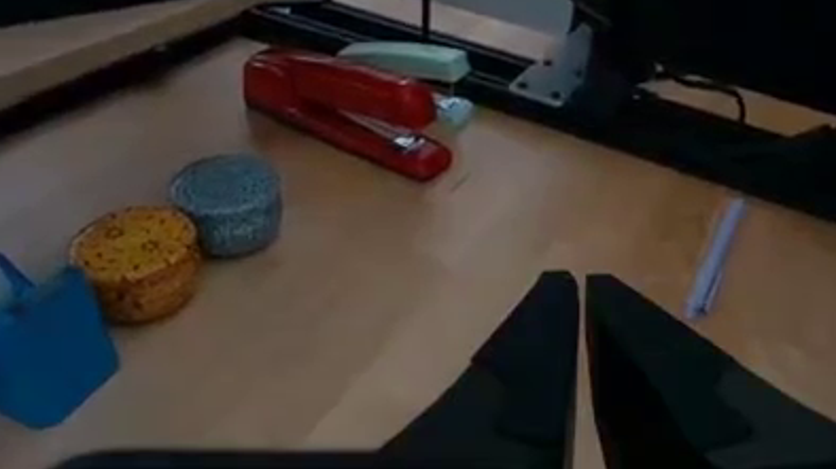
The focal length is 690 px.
How wide does the red stapler at (355, 105) measure? 6.3 centimetres
The red stapler at (355, 105) — depth? 50.9 centimetres
Estimate the distance between the camera and the blue patterned round tin at (228, 185). 40.7 centimetres
